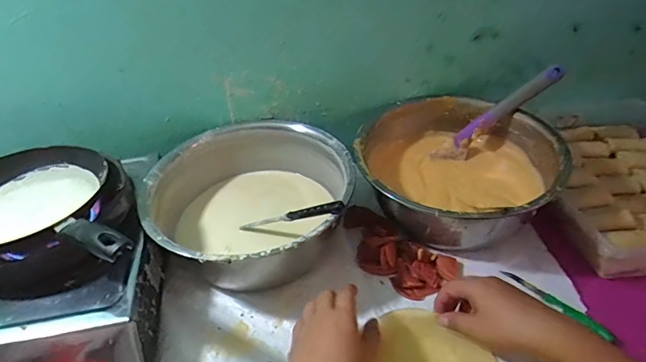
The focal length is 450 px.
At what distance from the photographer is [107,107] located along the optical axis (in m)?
0.738

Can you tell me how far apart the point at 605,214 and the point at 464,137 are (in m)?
0.236

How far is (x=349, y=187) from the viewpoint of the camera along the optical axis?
0.628 meters

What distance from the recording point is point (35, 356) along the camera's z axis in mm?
488

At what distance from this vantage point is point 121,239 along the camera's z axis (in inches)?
17.03

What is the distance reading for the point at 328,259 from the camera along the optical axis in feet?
2.216

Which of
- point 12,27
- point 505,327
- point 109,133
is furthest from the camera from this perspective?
point 109,133

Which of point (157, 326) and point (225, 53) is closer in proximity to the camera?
point (157, 326)

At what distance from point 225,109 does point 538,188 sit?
1.716 ft

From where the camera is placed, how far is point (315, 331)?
44.2 cm

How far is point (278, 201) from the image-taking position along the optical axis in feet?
2.380

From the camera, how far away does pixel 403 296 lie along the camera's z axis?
624 millimetres

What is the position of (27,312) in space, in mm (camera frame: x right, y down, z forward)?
(-338, 151, 512)

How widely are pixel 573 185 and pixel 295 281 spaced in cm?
46.3

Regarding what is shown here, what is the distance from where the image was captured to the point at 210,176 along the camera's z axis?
0.760 meters

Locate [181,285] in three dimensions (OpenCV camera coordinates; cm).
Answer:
(-21.2, 15.7, 67.1)

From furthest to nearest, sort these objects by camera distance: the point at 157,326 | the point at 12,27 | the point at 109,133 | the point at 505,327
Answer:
the point at 109,133
the point at 12,27
the point at 157,326
the point at 505,327

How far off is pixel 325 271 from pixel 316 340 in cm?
22.2

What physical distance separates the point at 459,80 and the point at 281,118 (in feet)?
1.061

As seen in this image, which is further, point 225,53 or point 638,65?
point 638,65

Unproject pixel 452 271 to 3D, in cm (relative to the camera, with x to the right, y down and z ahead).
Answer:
(18.6, 13.1, 64.5)

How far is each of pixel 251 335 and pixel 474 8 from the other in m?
0.640
